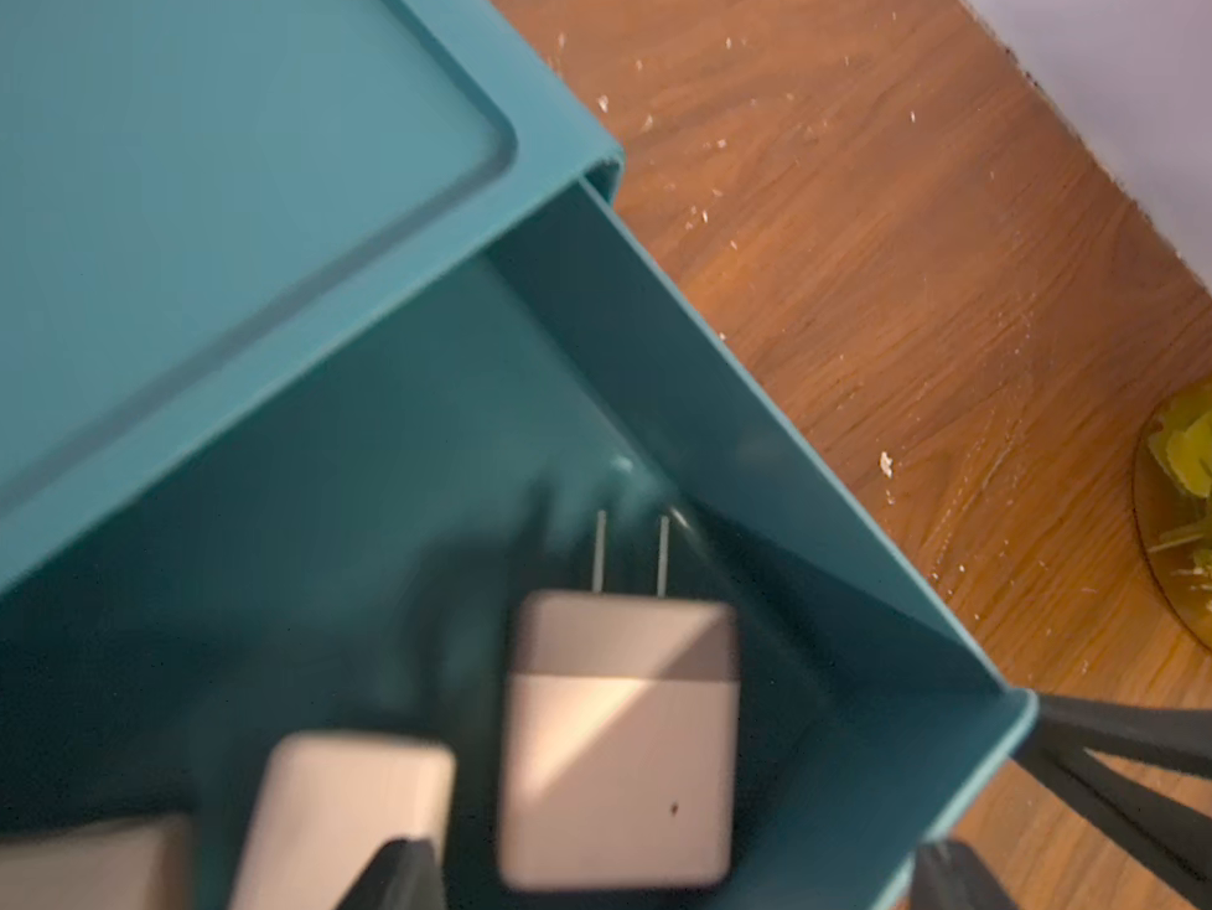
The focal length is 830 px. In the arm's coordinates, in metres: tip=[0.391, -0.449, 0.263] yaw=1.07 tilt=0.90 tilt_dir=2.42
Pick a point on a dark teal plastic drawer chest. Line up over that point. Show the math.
Dark teal plastic drawer chest: at (98, 334)
Spot straight below the gripper: (616, 799)
Error right in the picture: about -0.073 m
Error up in the picture: about 0.050 m
Picture right, in the arm's axes = (cos(yaw), sin(yaw)) = (cos(1.07), sin(1.07)) = (0.480, 0.877)
Picture up, in the arm's axes = (-sin(yaw), cos(yaw)) = (-0.877, 0.480)
Move = error right * picture right + error up * picture up = -0.073 * (0.480, 0.877) + 0.050 * (-0.877, 0.480) = (-0.079, -0.040) m
New position = tip + move = (0.391, -0.449) + (-0.079, -0.040) = (0.312, -0.489) m
Distance to move = sqrt((-0.079)^2 + (-0.040)^2) = 0.089 m
Lined up before the move (within 0.02 m)? 0.089 >= 0.02, so no
